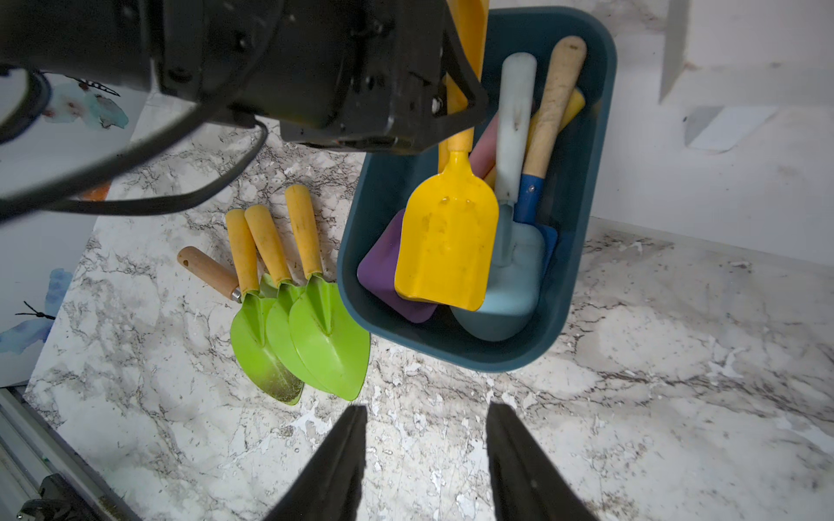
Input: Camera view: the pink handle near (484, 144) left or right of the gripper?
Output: Right
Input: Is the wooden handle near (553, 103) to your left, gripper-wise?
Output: No
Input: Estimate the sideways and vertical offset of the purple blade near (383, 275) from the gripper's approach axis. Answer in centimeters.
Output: Left by 3.0 centimeters and down by 3.2 centimeters
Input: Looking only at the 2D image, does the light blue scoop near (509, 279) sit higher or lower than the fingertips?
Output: Higher
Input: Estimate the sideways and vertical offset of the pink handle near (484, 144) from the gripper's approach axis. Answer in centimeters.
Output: Right by 5.3 centimeters and up by 5.8 centimeters
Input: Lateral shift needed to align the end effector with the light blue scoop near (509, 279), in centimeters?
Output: Right by 6.6 centimeters
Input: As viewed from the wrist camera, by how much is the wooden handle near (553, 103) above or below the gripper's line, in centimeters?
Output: Up by 8.7 centimeters
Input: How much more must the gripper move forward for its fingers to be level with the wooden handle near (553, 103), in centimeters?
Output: Approx. 17.0 centimeters
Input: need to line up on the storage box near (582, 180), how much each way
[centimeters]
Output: Right by 10.5 centimeters and up by 4.5 centimeters
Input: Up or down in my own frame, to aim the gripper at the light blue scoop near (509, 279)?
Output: Down
